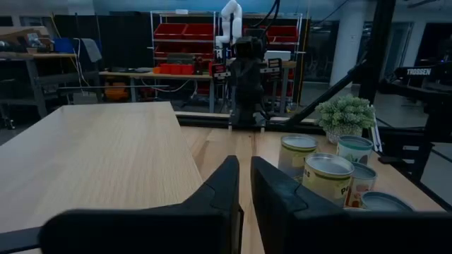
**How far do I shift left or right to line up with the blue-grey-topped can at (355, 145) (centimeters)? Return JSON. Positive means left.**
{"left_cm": -24.5}

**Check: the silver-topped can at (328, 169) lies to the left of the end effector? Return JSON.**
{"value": false}

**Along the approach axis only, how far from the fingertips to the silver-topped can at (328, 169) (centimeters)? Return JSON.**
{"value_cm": 18.9}

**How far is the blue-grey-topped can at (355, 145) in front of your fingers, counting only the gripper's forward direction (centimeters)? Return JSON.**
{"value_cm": 32.1}

